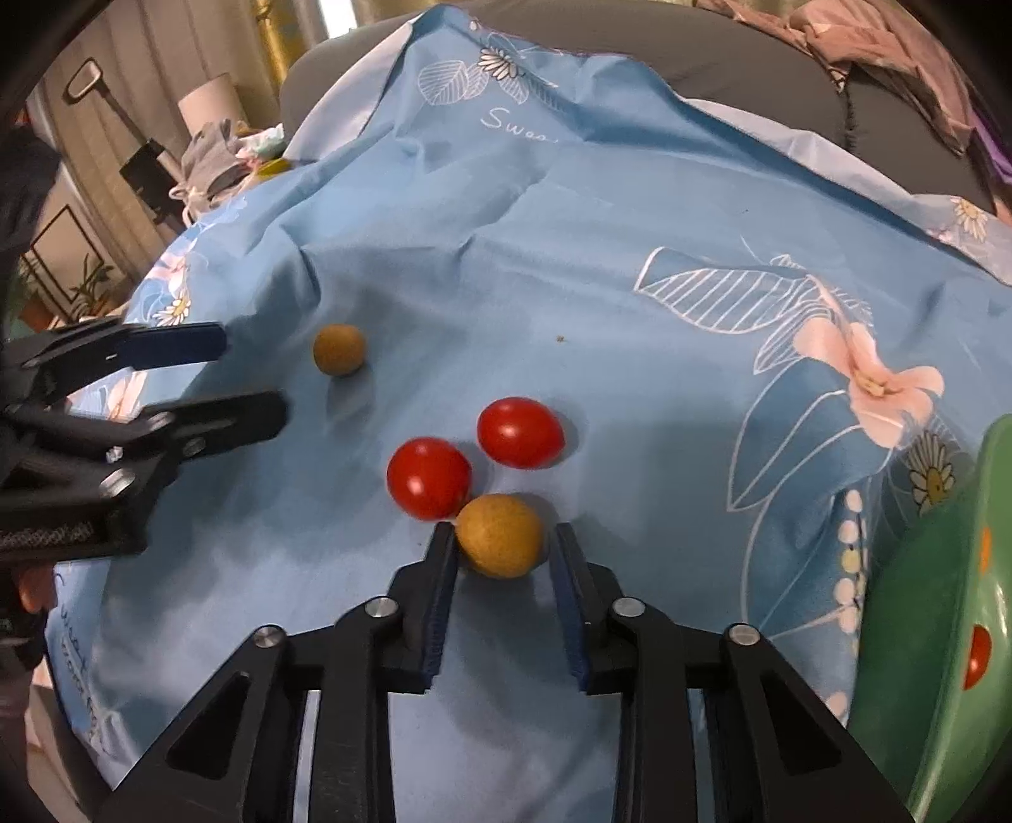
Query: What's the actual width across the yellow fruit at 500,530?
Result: 1.0 inches
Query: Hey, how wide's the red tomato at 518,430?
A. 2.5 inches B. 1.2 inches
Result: B.
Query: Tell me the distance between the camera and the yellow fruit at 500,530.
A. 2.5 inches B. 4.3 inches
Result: B.
